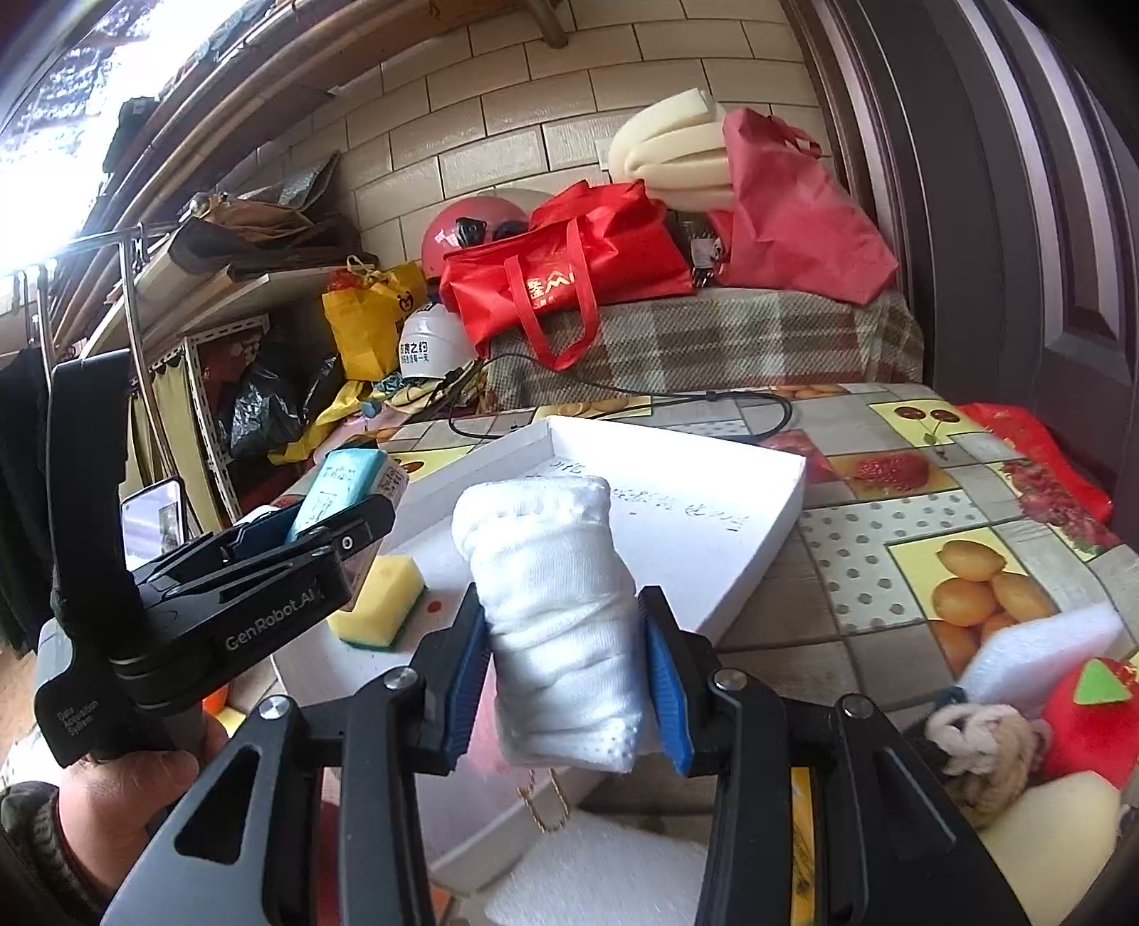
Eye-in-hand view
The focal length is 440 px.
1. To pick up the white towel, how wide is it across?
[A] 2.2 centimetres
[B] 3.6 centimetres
B
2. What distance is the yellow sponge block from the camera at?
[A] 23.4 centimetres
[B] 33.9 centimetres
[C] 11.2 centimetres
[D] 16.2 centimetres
A
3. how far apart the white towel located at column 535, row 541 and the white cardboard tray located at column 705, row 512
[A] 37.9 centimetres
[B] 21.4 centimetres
B
